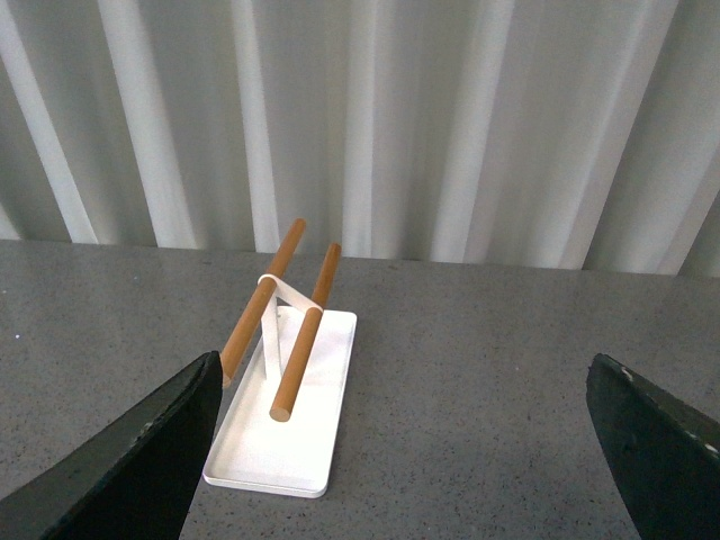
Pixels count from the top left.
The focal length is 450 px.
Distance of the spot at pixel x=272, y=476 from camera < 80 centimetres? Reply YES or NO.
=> YES
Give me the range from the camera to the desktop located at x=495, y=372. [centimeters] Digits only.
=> 50.5
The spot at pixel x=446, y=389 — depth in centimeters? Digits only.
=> 47.9
